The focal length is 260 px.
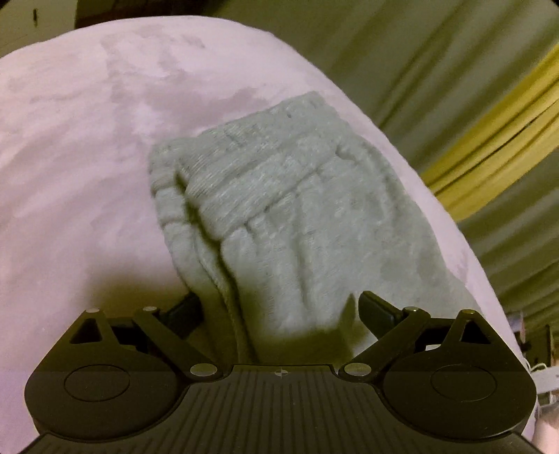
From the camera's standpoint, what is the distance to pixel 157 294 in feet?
0.429

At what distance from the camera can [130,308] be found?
120mm

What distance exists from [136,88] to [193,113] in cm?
6.1

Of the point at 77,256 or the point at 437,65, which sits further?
the point at 437,65

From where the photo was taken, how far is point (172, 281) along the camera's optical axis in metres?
0.137

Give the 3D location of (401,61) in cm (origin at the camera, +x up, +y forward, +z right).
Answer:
(69.2, 81.2, 50.1)

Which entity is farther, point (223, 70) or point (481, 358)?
point (223, 70)

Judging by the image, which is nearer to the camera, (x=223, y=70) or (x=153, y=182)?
(x=153, y=182)

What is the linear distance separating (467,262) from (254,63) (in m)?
0.457

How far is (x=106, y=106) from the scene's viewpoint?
0.161 meters

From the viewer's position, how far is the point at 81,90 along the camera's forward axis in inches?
5.97

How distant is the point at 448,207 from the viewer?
1.088 meters

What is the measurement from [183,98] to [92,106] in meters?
0.083

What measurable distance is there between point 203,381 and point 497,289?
1.761 m

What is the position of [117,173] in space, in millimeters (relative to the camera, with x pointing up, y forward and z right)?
(39, 148, -106)

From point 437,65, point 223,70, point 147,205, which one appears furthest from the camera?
point 437,65

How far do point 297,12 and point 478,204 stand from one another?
1223 mm

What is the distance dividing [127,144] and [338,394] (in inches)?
7.52

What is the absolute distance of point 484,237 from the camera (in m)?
1.056

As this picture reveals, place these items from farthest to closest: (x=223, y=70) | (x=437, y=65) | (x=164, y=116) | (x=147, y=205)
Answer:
(x=437, y=65), (x=223, y=70), (x=164, y=116), (x=147, y=205)

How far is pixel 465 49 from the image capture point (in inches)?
24.55

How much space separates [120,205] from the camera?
14.2 cm

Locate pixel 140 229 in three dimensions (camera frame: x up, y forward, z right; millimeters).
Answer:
(2, 143, -83)
